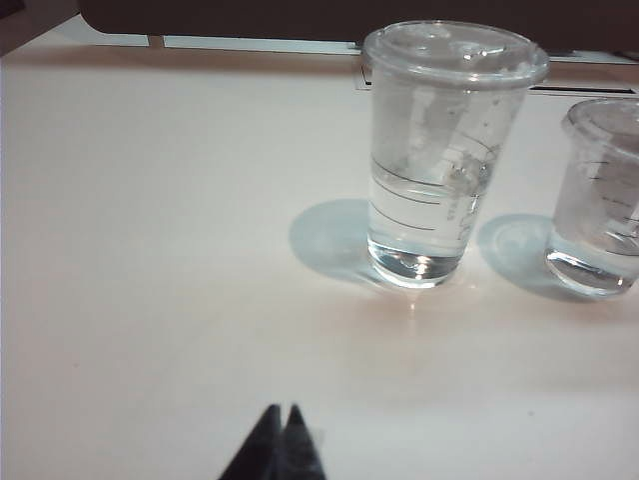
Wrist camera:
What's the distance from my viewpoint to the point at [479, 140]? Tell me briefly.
I'd say 23.7 centimetres.

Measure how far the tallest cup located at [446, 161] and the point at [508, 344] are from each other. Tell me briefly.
About 11.7 centimetres.

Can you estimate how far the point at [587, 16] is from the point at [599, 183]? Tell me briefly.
roughly 57.6 centimetres

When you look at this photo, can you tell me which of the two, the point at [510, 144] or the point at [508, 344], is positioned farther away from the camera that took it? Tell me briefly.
That would be the point at [510, 144].

